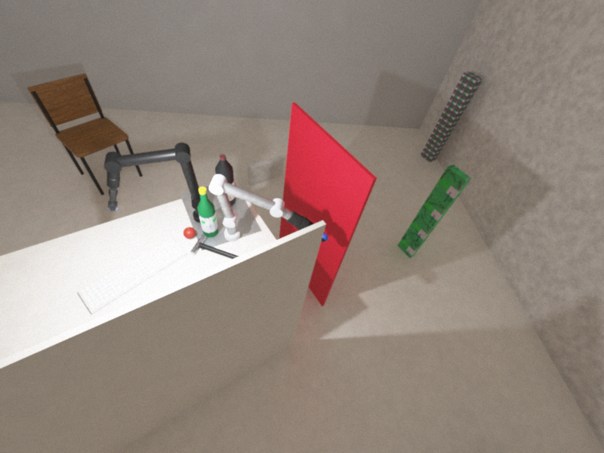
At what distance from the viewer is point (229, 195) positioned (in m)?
1.574

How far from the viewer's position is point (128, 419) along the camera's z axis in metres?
1.347

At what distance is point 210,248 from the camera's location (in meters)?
1.418

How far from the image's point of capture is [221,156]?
55.73 inches

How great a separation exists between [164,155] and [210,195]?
1.566 feet

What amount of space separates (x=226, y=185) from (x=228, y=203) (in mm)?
107

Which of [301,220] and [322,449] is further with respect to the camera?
[322,449]

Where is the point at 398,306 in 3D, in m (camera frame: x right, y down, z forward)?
(0.776, 0.648, 2.359)

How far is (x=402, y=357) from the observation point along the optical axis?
83.07 inches

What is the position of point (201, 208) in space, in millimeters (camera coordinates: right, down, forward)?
(-460, -81, 1335)

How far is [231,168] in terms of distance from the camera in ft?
4.828

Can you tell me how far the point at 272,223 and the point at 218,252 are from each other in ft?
4.454

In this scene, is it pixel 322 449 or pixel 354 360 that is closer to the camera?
pixel 322 449

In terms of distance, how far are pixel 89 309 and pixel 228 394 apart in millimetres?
1052

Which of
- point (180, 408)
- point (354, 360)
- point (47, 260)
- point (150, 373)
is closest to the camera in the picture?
point (150, 373)

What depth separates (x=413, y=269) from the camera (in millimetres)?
2610

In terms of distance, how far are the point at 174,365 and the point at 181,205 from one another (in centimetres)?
80.1

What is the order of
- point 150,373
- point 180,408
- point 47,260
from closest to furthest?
point 150,373 → point 47,260 → point 180,408

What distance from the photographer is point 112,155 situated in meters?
1.186

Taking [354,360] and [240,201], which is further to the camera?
[354,360]

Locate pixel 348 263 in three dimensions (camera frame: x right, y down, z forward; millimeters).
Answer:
(407, 327, 2565)

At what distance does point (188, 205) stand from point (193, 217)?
118mm

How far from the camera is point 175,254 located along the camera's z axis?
138.8cm
